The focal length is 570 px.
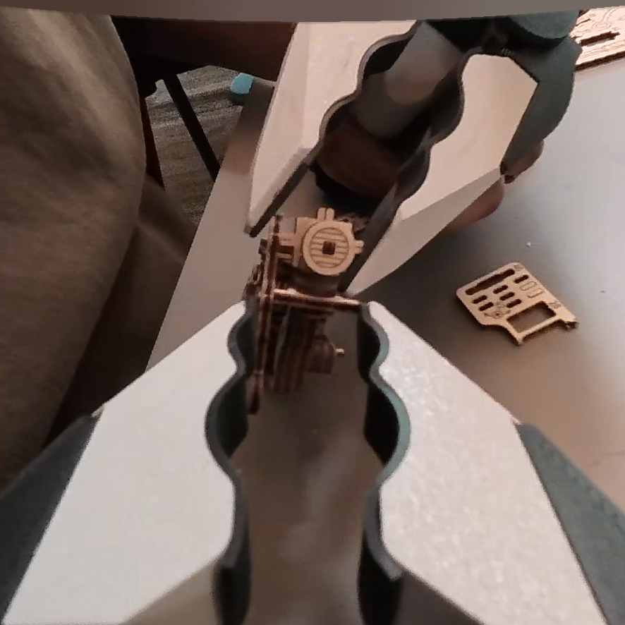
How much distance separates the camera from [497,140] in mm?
179

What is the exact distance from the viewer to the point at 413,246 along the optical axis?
165 millimetres

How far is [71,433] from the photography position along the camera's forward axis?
8.9 cm

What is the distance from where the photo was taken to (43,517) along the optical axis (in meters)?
0.074

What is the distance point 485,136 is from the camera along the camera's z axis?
17.7 centimetres

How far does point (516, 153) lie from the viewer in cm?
18.1

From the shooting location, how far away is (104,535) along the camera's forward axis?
71 millimetres
